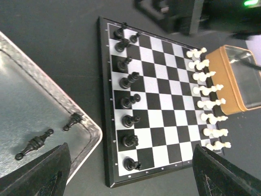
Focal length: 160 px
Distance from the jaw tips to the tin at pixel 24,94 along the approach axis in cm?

11.0

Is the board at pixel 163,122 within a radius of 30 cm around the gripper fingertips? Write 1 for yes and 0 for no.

1

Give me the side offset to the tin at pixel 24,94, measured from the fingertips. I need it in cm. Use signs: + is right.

-13.8

